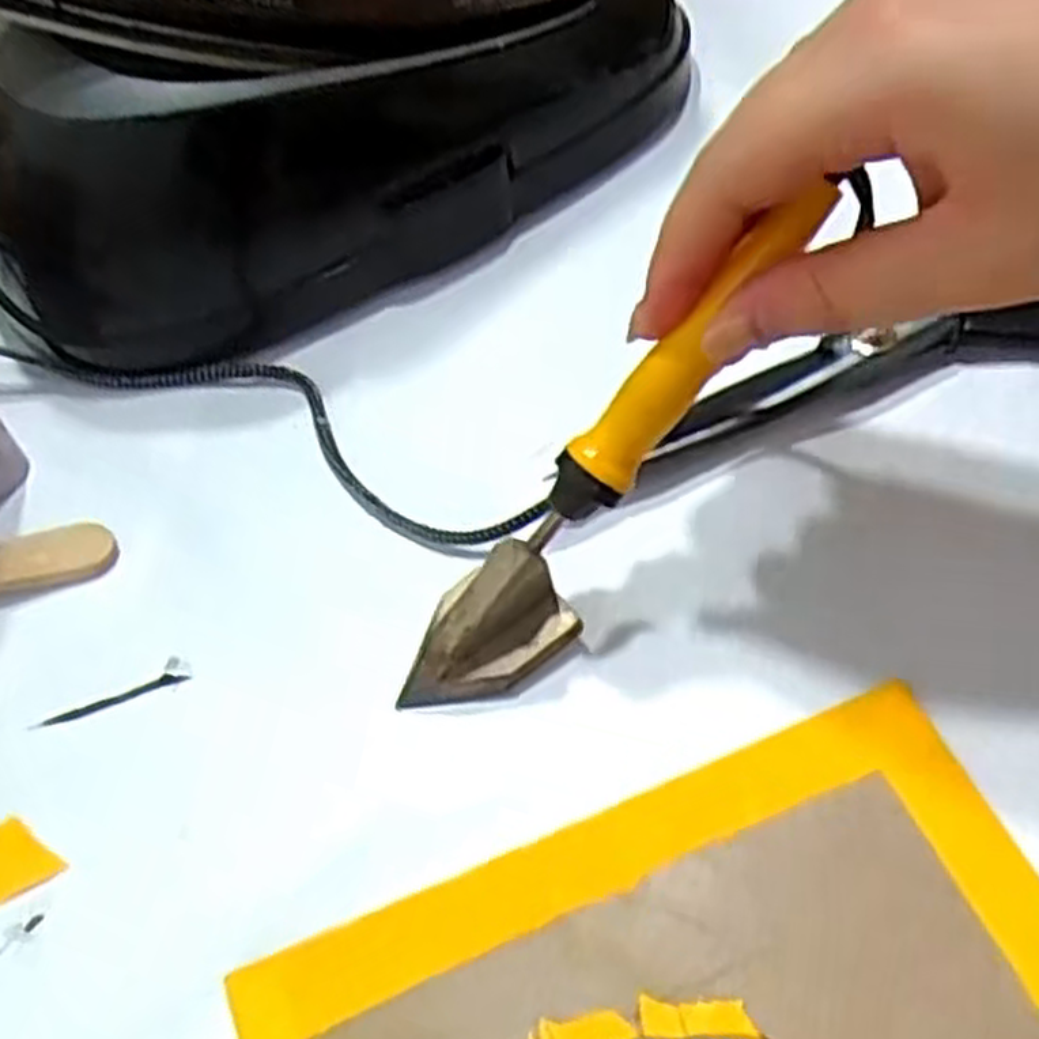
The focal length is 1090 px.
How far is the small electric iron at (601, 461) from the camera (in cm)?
29.9
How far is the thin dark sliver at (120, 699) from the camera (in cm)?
32.4
